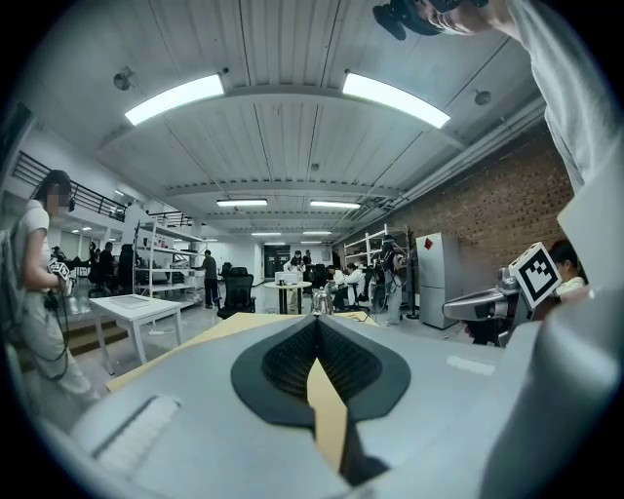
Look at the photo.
In this photo, does the surface at (x=308, y=119) lie less than 0.72m from the point the shot was taken from?
Answer:
nope
Where along the depth axis is the surface at (x=288, y=167), counting from the camera (metres)? Roughly is fine. Number only.
Answer:
2.5
How far does the camera sit from the surface at (x=213, y=134) (metres)? Roughly is fine. Number only.
Answer:
1.5
